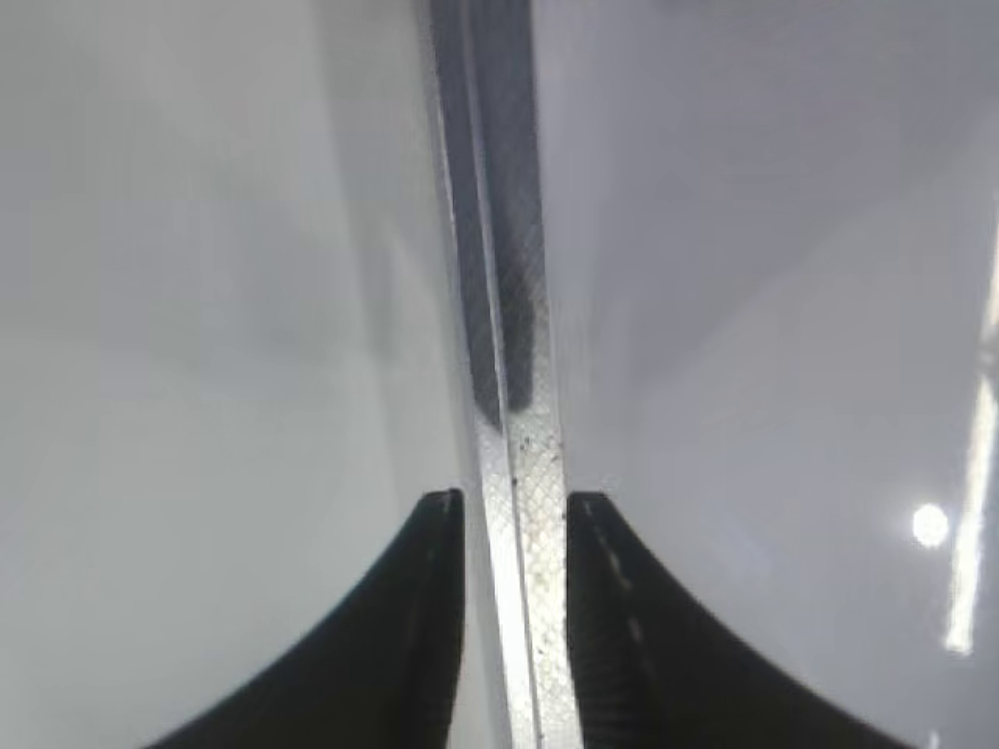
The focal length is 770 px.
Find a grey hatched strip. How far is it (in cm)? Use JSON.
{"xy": [479, 38], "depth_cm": 12.6}
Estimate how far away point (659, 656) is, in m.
0.074
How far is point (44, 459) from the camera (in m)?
0.142
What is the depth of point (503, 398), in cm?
14.7
